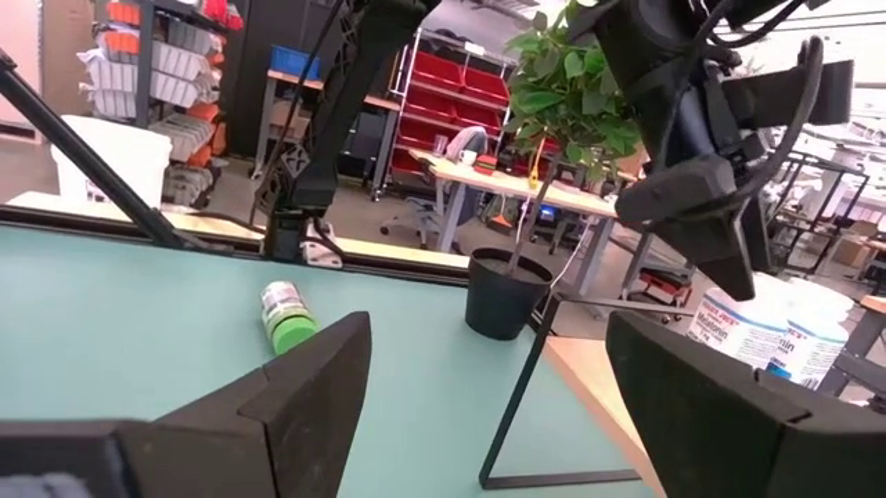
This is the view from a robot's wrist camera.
Q: From the camera's view, a person staring at the green cap near column 296, row 327 hears 'look at the white bottle near column 739, row 327'. Which way do they turn, right or left?
A) left
B) right
A: B
Q: Someone who gets it wrong says the white bottle near column 739, row 327 is on which side of the gripper in the camera view, left or right?
A) left
B) right
A: A
Q: For the green cap near column 296, row 327 to come early in a sideways sweep across the picture, which side should the sweep start on, right or left?
A) right
B) left
A: B
